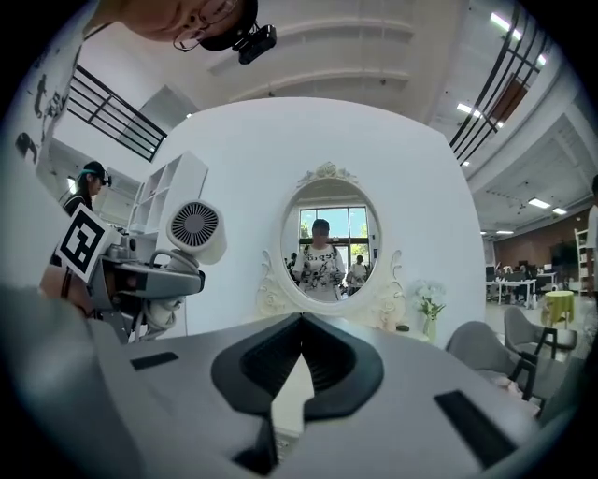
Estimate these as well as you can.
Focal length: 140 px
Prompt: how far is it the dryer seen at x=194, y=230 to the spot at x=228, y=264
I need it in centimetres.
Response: 67.2 cm

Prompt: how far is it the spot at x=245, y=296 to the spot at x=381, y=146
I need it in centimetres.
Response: 112.2 cm

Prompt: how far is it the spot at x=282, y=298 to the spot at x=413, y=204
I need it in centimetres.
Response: 75.5 cm

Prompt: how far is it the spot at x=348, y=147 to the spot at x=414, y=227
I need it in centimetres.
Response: 55.9 cm

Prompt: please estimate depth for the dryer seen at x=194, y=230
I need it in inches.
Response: 5.9 in

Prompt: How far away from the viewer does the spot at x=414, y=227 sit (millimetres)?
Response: 533 mm

